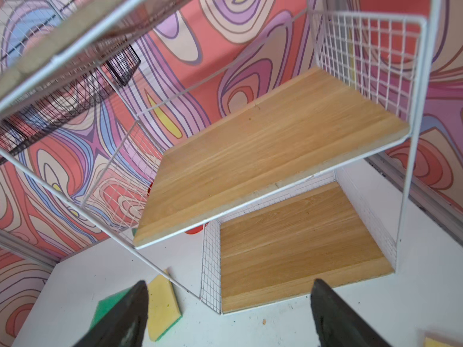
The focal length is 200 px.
Relative to the jaws, the side-to-side position of the yellow sponge near (165, 315) is 0.123 meters left.
Ignoring sideways offset, the yellow sponge near (165, 315) is ahead of the fingertips along the approach axis by 0.188 meters.
